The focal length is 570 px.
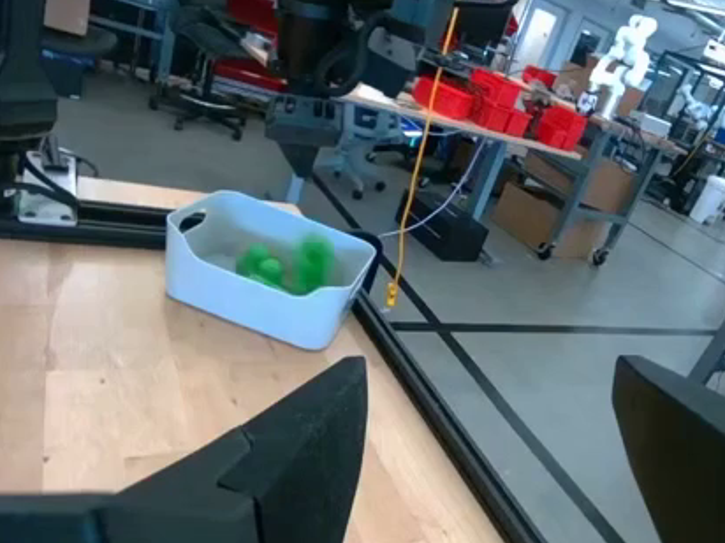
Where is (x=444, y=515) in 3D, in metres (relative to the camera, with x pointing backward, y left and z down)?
(-0.431, -0.064, 0.189)

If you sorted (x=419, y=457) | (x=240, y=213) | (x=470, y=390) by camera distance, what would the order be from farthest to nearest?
1. (x=470, y=390)
2. (x=240, y=213)
3. (x=419, y=457)

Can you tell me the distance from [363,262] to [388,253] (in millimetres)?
2375

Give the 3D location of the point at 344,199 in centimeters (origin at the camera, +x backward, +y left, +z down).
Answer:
(-350.8, 9.9, -43.6)

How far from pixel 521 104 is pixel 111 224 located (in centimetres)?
269.9

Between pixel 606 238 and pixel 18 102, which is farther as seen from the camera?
pixel 606 238

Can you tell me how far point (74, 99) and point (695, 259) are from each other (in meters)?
4.975

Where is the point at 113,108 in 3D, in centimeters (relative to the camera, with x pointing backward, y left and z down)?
(-357.8, 145.3, -96.6)

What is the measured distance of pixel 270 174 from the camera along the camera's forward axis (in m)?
3.356

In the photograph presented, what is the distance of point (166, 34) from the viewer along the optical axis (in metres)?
3.752

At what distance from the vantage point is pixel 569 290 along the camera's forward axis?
10.868 ft

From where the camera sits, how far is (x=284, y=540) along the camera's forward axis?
66 millimetres

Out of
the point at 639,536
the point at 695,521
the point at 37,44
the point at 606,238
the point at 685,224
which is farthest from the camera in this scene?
the point at 685,224

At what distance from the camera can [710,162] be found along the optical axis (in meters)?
4.985

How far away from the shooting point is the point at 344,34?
0.449 meters

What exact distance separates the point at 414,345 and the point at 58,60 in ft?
8.724

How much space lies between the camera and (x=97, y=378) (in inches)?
18.45

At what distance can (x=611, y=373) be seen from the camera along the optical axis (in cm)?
253.5

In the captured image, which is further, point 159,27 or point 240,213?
point 159,27

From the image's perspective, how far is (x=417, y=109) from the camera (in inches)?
105.06

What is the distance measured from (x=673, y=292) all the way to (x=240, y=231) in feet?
13.231

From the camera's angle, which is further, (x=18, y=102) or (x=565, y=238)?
(x=565, y=238)

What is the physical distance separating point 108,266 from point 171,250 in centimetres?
8.9
